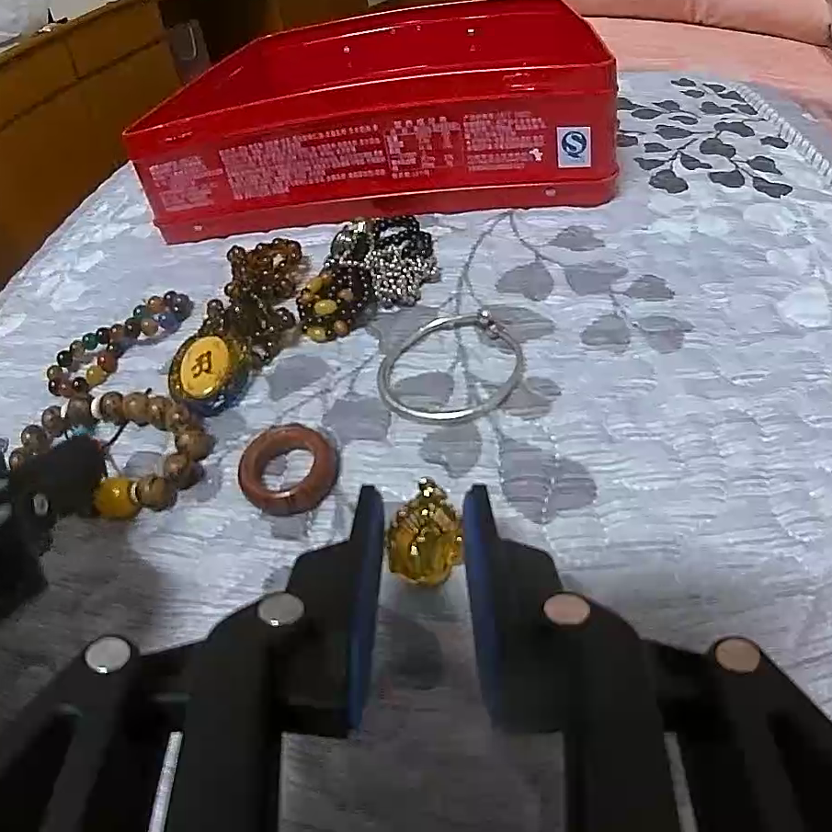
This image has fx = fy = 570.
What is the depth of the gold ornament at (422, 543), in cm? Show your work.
Real size ≈ 2.1 cm
Endpoints: (398, 576), (453, 504)
Size in pixels = √((453 - 398)² + (576 - 504)²) = 91 px
Distance = focal length × real size / size in pixels = 570 × 2.1 / 91 = 13.2 cm
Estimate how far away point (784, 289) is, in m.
0.188
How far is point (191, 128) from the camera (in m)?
0.237
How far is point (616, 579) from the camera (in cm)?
12.6
